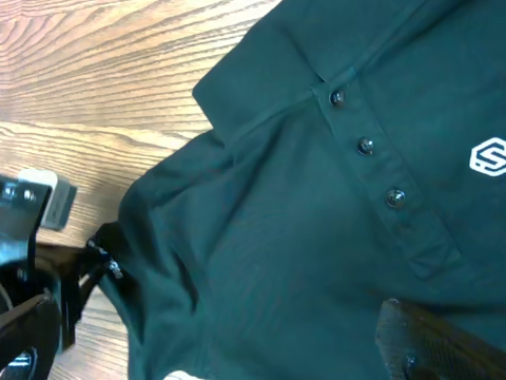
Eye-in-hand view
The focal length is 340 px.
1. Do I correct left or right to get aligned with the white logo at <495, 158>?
right
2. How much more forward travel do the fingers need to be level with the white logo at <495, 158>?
approx. 10.6 cm
